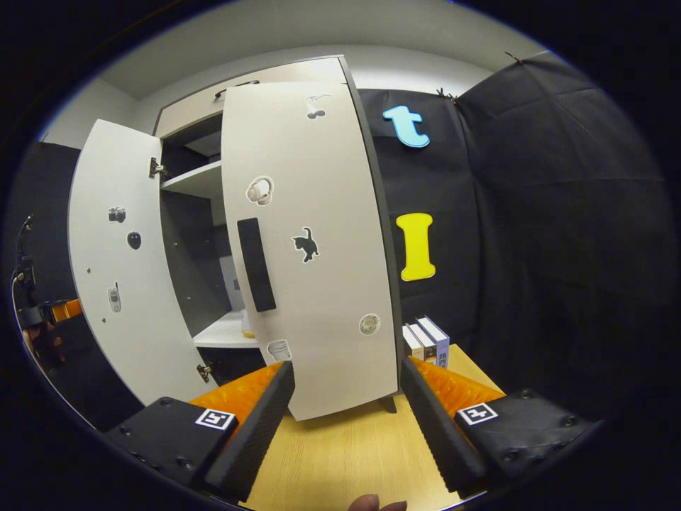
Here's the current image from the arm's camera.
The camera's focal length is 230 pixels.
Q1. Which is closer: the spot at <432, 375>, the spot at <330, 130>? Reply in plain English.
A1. the spot at <432, 375>

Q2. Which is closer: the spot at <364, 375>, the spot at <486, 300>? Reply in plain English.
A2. the spot at <364, 375>

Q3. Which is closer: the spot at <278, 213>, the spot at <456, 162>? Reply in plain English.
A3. the spot at <278, 213>

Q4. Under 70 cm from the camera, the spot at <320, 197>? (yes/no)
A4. Yes.

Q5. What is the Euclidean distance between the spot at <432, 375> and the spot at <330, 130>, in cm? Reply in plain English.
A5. About 42.9 cm apart.

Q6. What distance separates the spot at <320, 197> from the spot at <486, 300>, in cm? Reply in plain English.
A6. Roughly 95.2 cm in a straight line.

